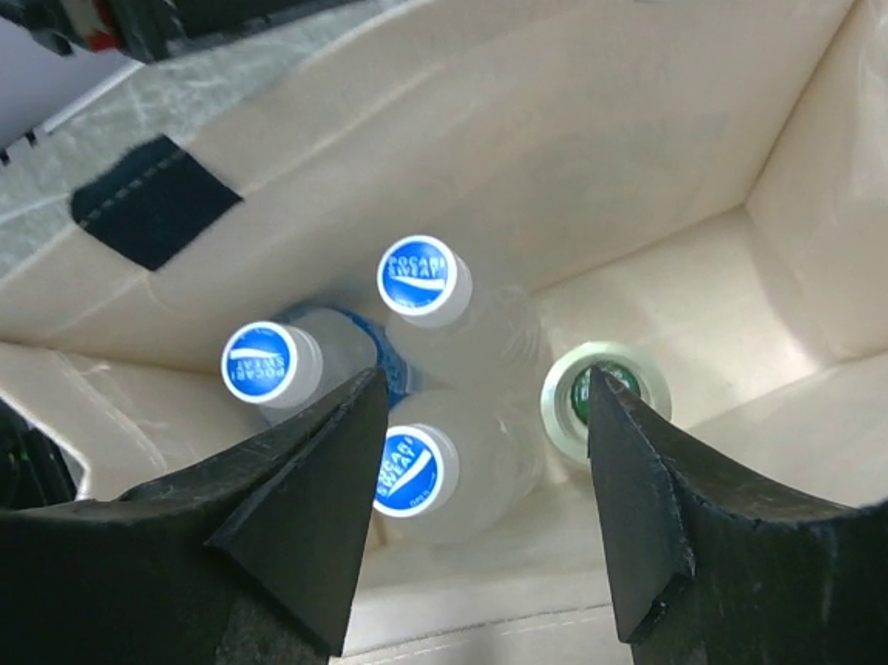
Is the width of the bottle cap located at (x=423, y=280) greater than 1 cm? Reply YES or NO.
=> YES
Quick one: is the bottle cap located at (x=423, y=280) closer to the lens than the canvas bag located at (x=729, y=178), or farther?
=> closer
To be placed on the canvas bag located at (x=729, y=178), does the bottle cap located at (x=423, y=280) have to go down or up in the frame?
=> up
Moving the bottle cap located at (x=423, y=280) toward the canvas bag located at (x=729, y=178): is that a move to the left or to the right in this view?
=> right
